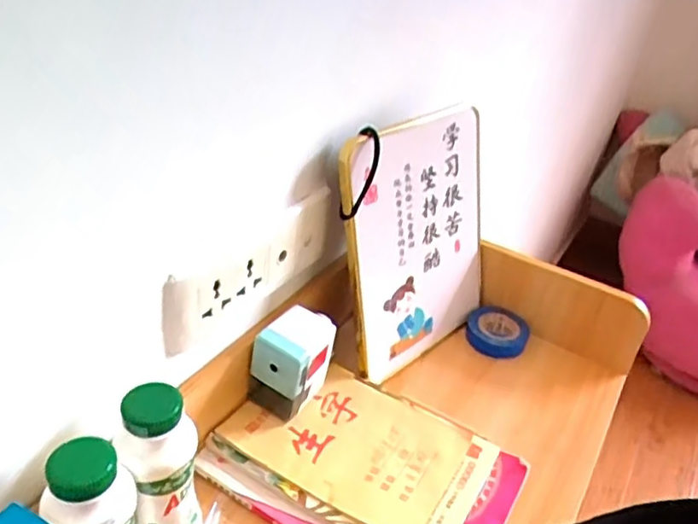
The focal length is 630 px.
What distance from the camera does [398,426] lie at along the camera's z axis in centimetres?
55.2

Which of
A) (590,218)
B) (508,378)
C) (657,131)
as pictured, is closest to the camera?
(508,378)

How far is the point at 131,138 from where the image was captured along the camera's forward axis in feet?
2.792

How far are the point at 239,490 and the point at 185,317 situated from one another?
0.506ft

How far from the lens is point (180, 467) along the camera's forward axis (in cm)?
39.7

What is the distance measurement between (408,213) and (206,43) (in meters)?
0.313

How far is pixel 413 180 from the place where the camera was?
58.5cm

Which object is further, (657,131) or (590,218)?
(590,218)

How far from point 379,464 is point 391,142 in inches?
10.67

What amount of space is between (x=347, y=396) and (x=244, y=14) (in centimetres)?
39.5

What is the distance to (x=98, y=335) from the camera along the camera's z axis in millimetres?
951

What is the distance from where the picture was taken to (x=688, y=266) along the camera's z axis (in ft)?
5.999

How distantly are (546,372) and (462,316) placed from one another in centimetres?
11.0

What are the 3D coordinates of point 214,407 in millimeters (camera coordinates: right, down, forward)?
(-109, 118, 515)

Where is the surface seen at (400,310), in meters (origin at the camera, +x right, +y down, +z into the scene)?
(0.051, 0.047, 0.624)

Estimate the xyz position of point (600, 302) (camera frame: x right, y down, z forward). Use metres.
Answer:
(0.259, 0.042, 0.652)

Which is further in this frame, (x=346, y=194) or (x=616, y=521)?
(x=346, y=194)

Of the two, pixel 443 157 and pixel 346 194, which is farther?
pixel 443 157

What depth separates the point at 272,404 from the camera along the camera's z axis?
1.809 ft

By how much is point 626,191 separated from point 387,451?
6.254 feet

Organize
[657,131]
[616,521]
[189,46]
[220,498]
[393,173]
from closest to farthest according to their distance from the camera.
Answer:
[616,521] < [220,498] < [393,173] < [189,46] < [657,131]

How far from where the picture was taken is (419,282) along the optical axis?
2.104 ft

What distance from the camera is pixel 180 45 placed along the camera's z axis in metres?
0.744
